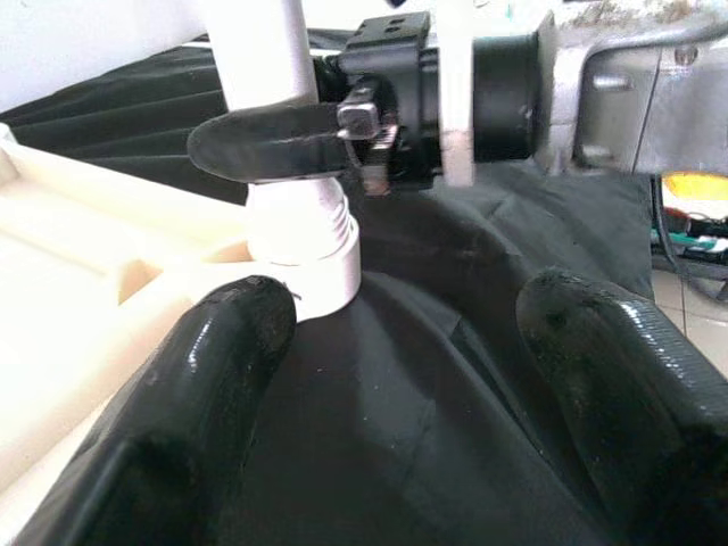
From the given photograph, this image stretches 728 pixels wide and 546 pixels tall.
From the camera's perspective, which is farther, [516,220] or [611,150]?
[516,220]

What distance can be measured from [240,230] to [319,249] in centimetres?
5.1

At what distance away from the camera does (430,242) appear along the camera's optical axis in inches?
11.34

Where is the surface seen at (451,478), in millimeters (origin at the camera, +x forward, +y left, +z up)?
(175, -32, -80)

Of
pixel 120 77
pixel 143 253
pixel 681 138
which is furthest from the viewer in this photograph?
pixel 120 77

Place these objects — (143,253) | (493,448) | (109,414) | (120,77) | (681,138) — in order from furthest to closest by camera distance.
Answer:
1. (120,77)
2. (143,253)
3. (493,448)
4. (681,138)
5. (109,414)

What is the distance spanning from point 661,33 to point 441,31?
63 mm

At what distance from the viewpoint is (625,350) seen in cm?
6.7

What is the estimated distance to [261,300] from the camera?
0.09 metres

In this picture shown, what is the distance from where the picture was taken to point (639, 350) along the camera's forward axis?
0.07 metres

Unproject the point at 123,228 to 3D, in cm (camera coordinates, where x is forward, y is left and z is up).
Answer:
(27.8, 14.8, 2.4)

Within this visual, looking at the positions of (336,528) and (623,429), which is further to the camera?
(336,528)

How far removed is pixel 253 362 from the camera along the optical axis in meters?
0.07

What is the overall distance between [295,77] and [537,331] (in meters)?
0.13

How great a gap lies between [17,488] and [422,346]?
174 millimetres

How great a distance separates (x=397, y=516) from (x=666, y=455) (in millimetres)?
128

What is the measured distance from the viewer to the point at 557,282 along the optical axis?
0.287 ft

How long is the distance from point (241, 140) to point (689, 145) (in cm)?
14.4

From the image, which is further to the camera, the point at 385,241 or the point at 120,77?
the point at 120,77

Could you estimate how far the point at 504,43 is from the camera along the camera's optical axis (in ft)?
0.47

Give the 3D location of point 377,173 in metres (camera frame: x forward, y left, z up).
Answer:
(0.163, -0.003, 0.033)

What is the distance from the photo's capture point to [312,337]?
0.23 metres

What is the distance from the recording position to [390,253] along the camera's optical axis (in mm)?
283
